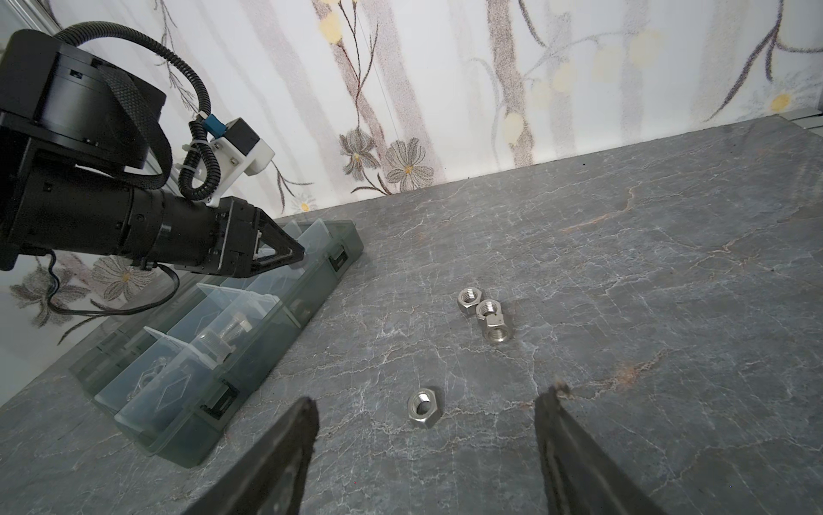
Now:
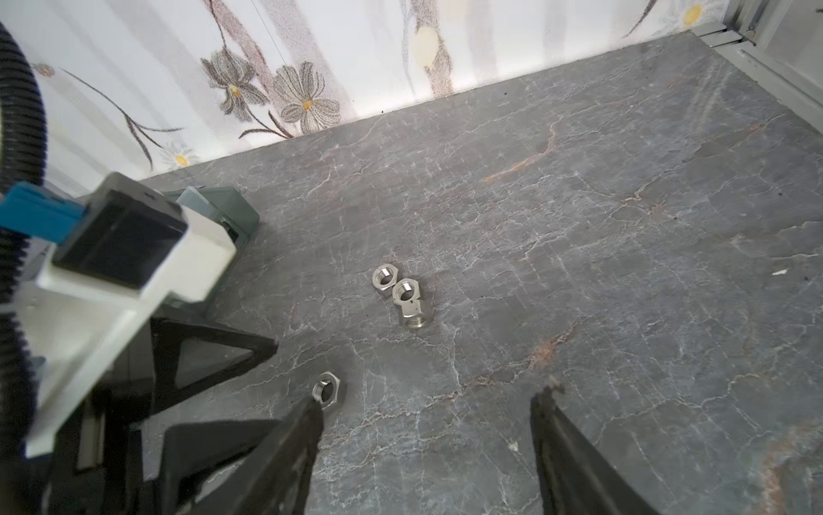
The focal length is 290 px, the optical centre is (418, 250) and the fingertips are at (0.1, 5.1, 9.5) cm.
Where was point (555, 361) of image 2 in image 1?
[639, 385]
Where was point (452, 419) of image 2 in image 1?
[530, 423]
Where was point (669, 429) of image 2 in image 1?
[779, 467]
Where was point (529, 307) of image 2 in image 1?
[610, 335]
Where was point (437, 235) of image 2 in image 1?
[517, 270]
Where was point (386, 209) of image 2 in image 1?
[471, 247]
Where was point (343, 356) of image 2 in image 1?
[428, 359]
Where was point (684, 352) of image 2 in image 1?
[793, 394]
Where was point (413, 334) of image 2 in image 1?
[493, 347]
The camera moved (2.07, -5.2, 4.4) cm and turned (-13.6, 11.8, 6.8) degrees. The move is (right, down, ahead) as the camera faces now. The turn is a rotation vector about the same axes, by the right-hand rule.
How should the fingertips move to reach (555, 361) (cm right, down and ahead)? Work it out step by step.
In image 1: (639, 385)
Lens distortion: small
Without the rotation = (639, 385) rotated by (13.6, -11.8, -6.8) degrees = (554, 279)
Disparity in y = 279 - 361 = -82 px
Pixels from centre = 279 - 250 = 29 px
Depth = (focal length * move down - pixels from centre * move ahead) / disparity = (290 * (-5.2) - 29 * 4.4) / (-82) = (-1508 - 127.6) / (-82) = -1635.6 / (-82) = 19.9 cm
Right of the camera ≈ 9.4 cm
Down from the camera ≈ 7.1 cm
From the fingertips = (right, down, depth) - fingertips = (9.4, 7.1, 19.9) - (0.1, 5.1, 9.5) = (9.3, 2.0, 10.4) cm
If I closed now, would that point be between the fingertips? no
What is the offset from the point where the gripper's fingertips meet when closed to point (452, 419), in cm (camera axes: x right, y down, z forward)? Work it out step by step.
In image 1: (530, 423)
Lens distortion: small
Without the rotation = (530, 423) rotated by (13.6, -11.8, -6.8) degrees = (471, 325)
Disparity in y = 325 - 419 = -94 px
Pixels from centre = 325 - 250 = 75 px
Depth = (focal length * move down - pixels from centre * move ahead) / disparity = (290 * (-5.2) - 75 * 4.4) / (-94) = (-1508 - 330) / (-94) = -1838 / (-94) = 19.6 cm
Right of the camera ≈ 2.3 cm
Down from the camera ≈ 10.6 cm
From the fingertips = (right, down, depth) - fingertips = (2.3, 10.6, 19.6) - (0.1, 5.1, 9.5) = (2.2, 5.5, 10.1) cm
If I closed now, would that point be between the fingertips? no
